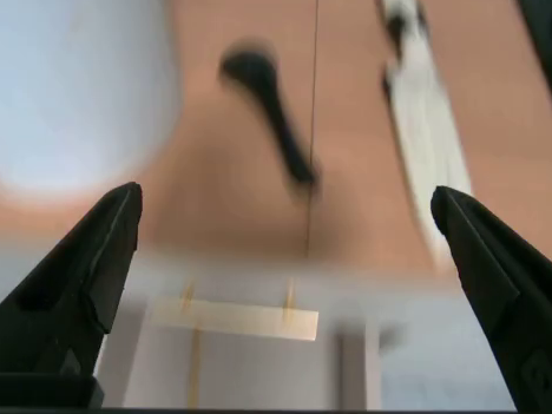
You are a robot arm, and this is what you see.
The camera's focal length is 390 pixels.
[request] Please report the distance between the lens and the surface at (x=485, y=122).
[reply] 31.3 centimetres.
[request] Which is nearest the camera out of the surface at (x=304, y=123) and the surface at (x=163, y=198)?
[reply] The surface at (x=163, y=198).
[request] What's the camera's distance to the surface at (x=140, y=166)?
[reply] 26.8 centimetres.
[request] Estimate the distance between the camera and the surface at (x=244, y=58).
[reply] 31.6 centimetres.
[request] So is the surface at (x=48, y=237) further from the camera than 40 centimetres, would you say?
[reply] No.
